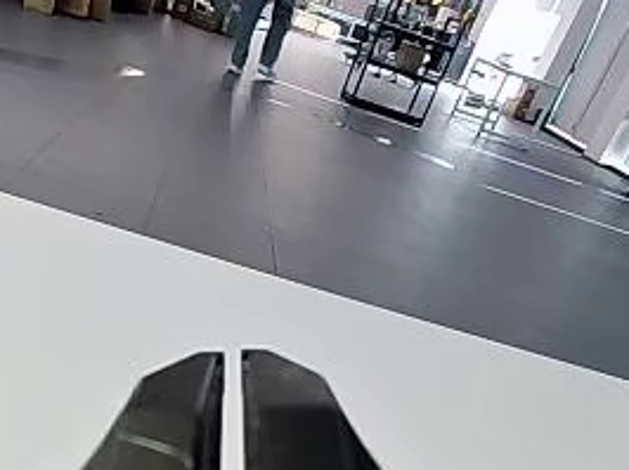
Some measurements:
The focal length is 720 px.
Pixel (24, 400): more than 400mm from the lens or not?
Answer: no
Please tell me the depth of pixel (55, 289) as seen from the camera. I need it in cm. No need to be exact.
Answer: about 37cm
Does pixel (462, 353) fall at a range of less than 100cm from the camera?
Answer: yes
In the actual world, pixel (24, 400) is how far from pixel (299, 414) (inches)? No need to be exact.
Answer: about 10in
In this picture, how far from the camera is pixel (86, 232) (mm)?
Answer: about 454mm
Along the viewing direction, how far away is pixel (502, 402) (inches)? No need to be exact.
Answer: about 17in
